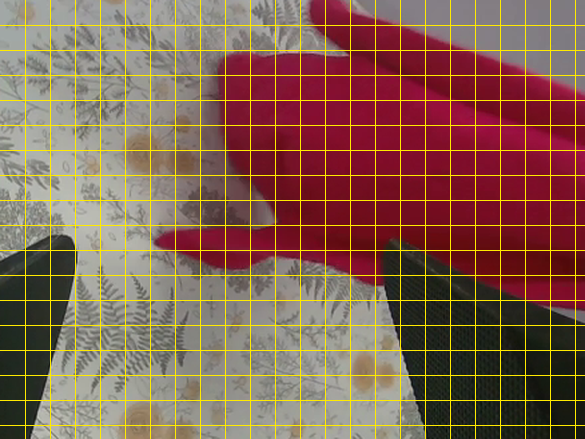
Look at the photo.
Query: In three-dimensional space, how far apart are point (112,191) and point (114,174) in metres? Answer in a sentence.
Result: A straight line from point (112,191) to point (114,174) would be 0.016 m long.
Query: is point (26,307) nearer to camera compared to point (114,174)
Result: yes
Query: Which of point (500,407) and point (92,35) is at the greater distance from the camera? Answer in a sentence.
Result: For point (500,407) versus point (92,35), the deeper object is point (92,35).
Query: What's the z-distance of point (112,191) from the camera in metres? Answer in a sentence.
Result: Along the camera's viewing axis, point (112,191) is 0.444 m out.
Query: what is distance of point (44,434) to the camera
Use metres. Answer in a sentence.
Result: Point (44,434) is at a depth of 0.387 m.
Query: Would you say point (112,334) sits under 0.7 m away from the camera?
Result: yes
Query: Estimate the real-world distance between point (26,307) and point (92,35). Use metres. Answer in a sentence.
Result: A string stretched from point (26,307) to point (92,35) would measure 0.400 m.
